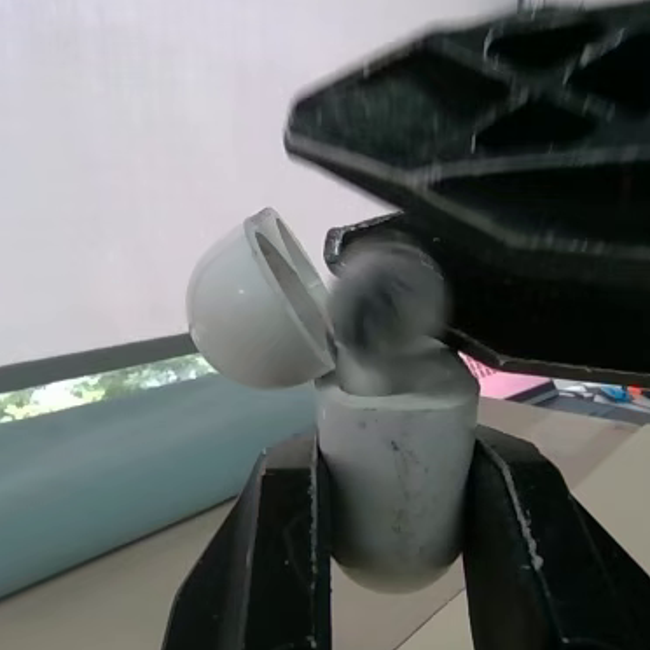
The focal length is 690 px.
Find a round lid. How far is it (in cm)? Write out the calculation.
Position in the image: (250, 303)
Opposite edges: (216, 243), (302, 383)
Apparent size = √((302 − 216)² + (383 − 243)²) = 164 px
Actual size ≈ 1.8 cm
Distance = focal length × actual size ÷ apparent size = 690 × 1.8 ÷ 164 = 7.6 cm
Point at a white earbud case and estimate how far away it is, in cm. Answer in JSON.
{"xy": [387, 504], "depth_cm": 8.0}
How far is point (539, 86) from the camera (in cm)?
6.4
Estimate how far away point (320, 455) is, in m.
0.083
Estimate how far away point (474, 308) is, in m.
0.088
